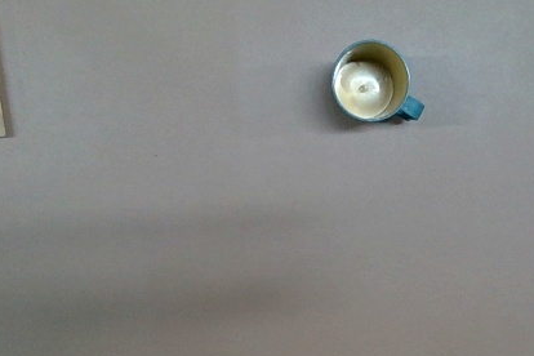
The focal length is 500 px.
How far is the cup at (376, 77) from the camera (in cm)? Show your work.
True size: about 9.5 cm
Endpoints: (374, 40), (379, 120)
Size in the image = sqrt((379 - 374)^2 + (120 - 40)^2) = 80 px
Distance = focal length * true size / size in the image = 500 * 9.5 / 80 = 59.4 cm
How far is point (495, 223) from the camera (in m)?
0.64
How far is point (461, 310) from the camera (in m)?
0.67
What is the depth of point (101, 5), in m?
0.58
